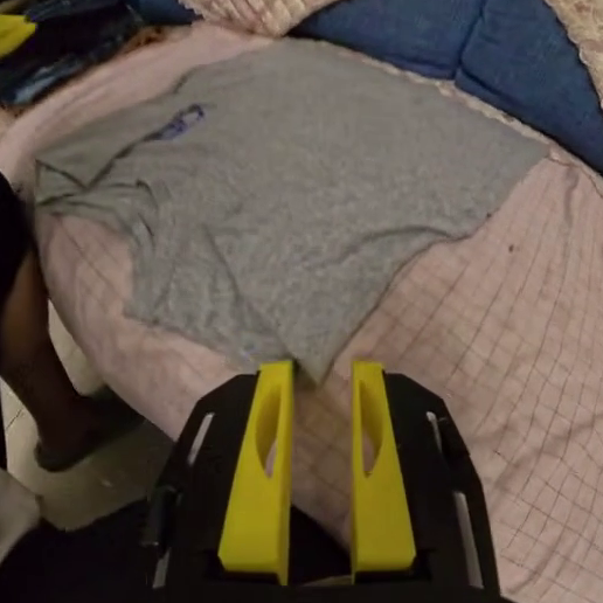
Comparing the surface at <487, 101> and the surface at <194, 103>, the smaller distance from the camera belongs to the surface at <194, 103>.
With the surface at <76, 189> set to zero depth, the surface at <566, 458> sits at -16 cm.
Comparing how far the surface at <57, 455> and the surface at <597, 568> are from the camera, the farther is the surface at <57, 455>.
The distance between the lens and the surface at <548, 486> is 18 cm.
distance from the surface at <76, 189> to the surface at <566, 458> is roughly 59 cm
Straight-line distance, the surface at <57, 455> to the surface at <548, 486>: 89 cm.
